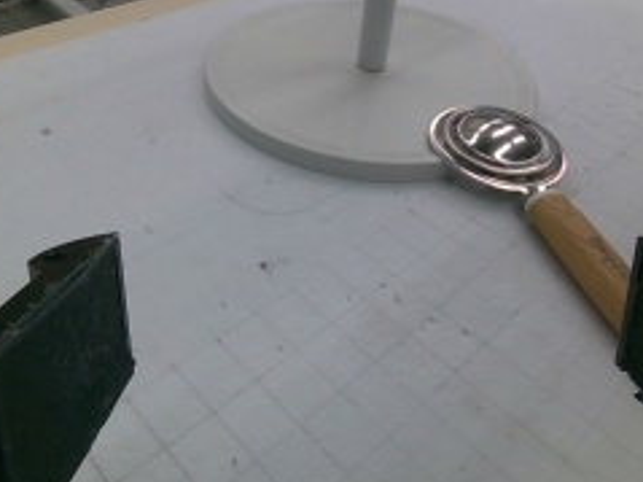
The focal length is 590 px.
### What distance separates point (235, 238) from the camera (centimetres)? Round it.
approx. 27cm

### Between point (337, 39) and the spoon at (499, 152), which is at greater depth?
point (337, 39)

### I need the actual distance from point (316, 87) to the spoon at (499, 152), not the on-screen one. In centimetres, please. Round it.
approx. 11cm

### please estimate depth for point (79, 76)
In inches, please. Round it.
approx. 14in

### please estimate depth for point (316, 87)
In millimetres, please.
approx. 346mm

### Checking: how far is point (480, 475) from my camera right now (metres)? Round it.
approx. 0.19m

